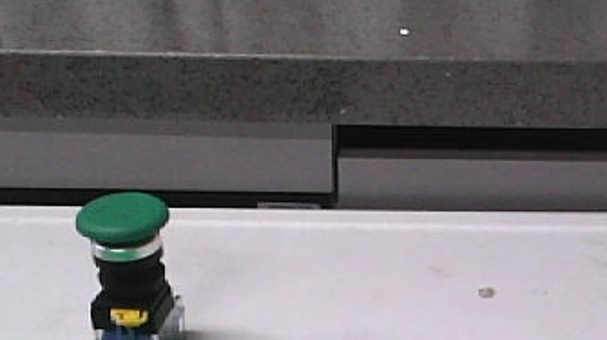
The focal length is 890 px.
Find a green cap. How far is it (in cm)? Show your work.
Location: (120, 217)
Edge pixels: (77, 218), (167, 218)
Span in the image = 167 - 77 = 90 px
Real span ≈ 3.7 cm
Depth = focal length * real span / span in the image = 890 * 3.7 / 90 = 36.6 cm
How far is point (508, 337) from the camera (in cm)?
43.1
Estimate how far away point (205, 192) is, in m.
0.555
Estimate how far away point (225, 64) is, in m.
0.494
